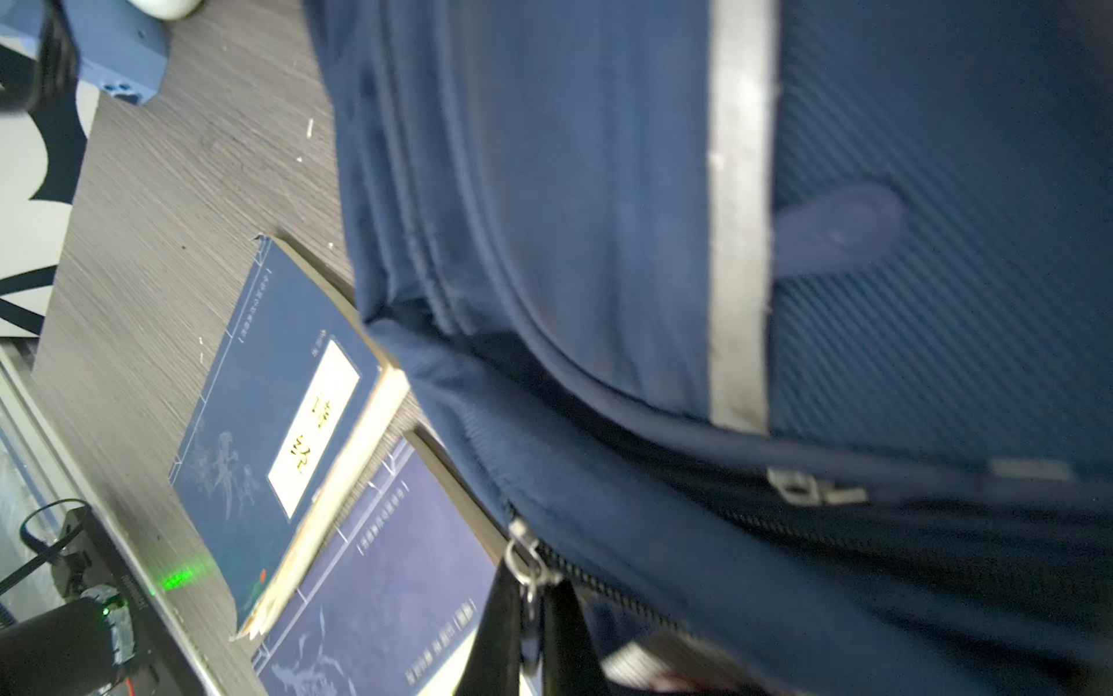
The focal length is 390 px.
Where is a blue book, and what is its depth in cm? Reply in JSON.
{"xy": [303, 392], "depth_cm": 21.5}
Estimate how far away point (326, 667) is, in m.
0.21
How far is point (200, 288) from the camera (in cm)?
27.1
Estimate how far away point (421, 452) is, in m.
0.20
